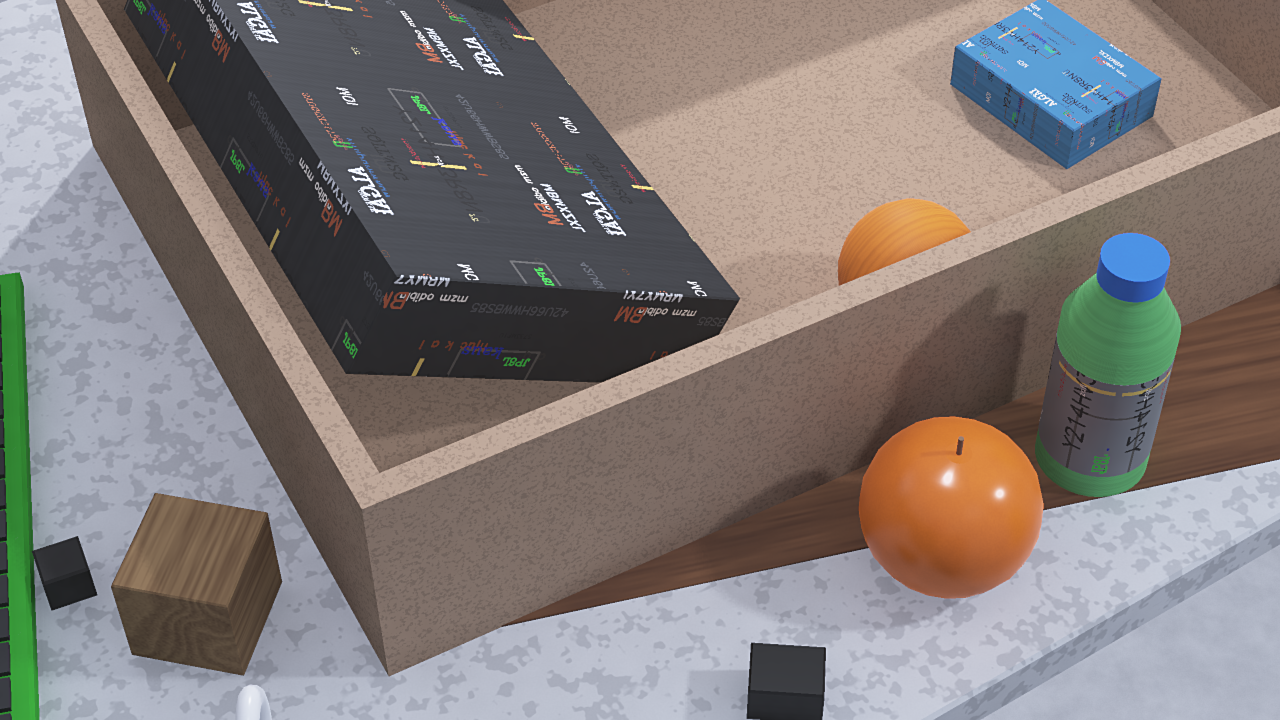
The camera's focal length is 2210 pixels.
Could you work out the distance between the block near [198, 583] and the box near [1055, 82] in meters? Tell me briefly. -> The box near [1055, 82] lies at a distance from the block near [198, 583] of about 0.545m.
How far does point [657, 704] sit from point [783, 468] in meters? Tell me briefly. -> distance from point [783, 468] to point [657, 704] is roughly 0.130m
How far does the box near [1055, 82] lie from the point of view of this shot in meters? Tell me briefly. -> The z-distance from the camera to the box near [1055, 82] is 1.204m.
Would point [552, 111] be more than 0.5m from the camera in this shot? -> yes
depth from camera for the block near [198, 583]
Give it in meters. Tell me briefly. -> In camera coordinates, the block near [198, 583] has a depth of 0.955m.
